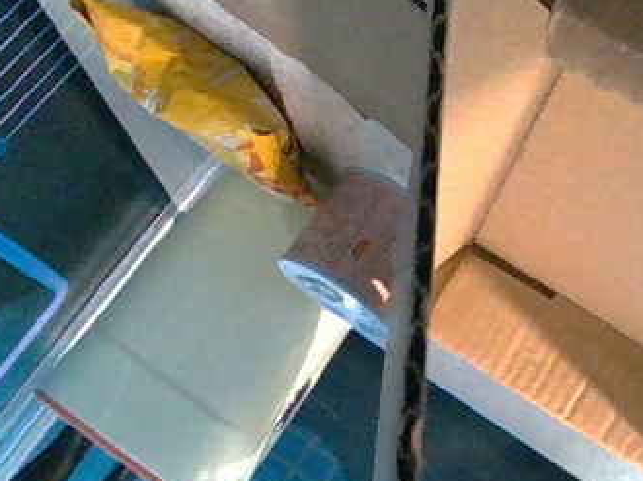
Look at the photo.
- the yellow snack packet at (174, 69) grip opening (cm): 4.3
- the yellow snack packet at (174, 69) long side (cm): 13.1
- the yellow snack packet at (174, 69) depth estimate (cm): 36.9
